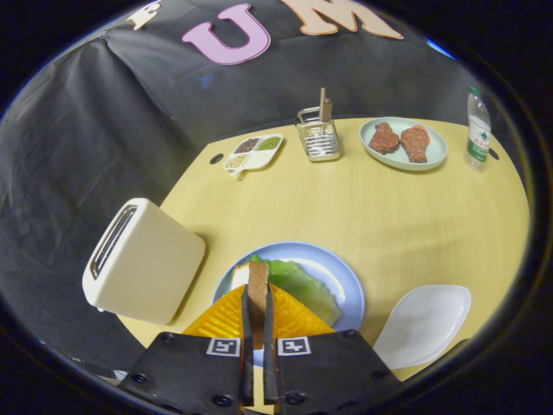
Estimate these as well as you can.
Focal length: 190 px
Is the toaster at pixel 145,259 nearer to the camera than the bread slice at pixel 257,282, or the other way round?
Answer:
bread slice
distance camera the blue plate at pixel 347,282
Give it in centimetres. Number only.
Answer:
20.7
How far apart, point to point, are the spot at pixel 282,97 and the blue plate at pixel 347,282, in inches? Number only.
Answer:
24.4
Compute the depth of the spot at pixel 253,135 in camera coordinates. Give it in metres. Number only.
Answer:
0.616
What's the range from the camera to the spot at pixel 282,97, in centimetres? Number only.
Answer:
53.1
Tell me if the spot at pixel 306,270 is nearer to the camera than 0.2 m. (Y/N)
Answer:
N.
